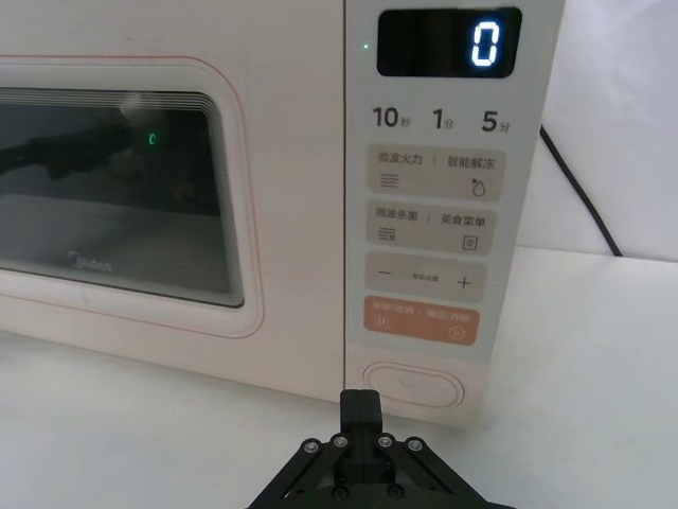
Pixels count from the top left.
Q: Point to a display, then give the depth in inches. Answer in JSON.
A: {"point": [449, 44], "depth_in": 6}
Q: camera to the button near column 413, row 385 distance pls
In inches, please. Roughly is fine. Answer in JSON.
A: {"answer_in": 9}
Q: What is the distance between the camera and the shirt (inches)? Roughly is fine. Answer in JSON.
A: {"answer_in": null}
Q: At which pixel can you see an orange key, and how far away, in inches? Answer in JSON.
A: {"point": [421, 319], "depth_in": 8}
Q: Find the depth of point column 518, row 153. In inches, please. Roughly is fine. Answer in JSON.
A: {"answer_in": 7}
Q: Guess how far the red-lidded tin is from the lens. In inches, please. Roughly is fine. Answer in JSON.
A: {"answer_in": null}
